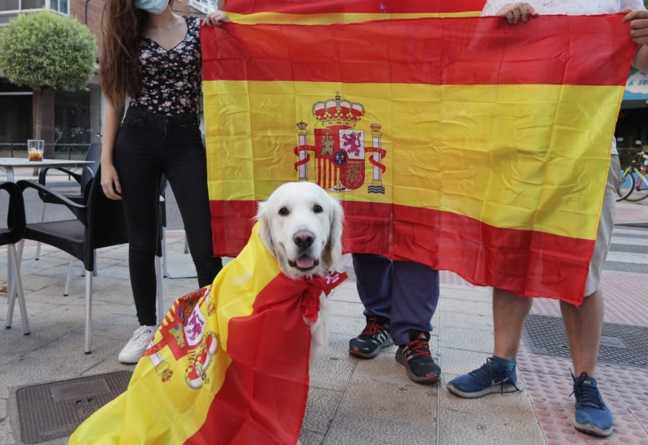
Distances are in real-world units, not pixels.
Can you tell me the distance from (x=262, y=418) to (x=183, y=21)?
2.24 m

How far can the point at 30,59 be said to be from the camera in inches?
621

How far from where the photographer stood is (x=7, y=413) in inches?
90.1

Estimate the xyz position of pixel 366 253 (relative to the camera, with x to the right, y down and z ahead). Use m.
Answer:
(0.24, 0.18, 3.03)

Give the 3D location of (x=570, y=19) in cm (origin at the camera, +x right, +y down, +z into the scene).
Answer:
(112, -93, 239)

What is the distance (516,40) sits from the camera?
2505 mm

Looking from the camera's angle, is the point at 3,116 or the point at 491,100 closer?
the point at 491,100

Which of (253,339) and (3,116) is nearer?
(253,339)

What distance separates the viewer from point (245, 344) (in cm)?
185

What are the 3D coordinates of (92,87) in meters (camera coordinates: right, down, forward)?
(-10.38, -6.02, 22.09)

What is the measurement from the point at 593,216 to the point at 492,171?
1.56ft

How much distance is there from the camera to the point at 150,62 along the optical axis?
8.96 feet

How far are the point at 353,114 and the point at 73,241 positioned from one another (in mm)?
1815

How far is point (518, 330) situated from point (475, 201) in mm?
703

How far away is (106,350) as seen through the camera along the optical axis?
3.07 meters

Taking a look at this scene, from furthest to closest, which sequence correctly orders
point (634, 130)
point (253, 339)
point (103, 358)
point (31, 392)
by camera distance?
point (634, 130) → point (103, 358) → point (31, 392) → point (253, 339)

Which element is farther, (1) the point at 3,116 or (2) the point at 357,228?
(1) the point at 3,116

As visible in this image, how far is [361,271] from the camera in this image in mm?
3184

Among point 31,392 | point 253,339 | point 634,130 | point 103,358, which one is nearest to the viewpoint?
point 253,339

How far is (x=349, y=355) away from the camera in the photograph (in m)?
3.13

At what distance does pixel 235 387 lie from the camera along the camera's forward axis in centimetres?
197

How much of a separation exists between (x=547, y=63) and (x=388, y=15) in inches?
35.0

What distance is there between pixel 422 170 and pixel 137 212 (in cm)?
161
